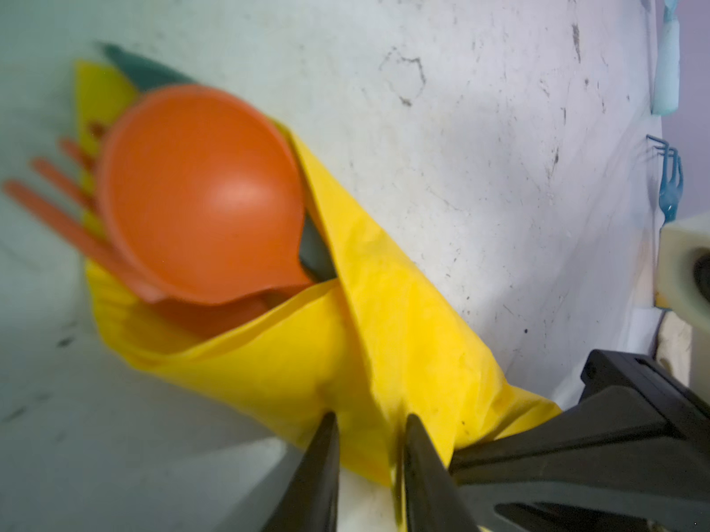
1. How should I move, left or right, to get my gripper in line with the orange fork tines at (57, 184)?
Left
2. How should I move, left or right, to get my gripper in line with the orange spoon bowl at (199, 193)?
Left
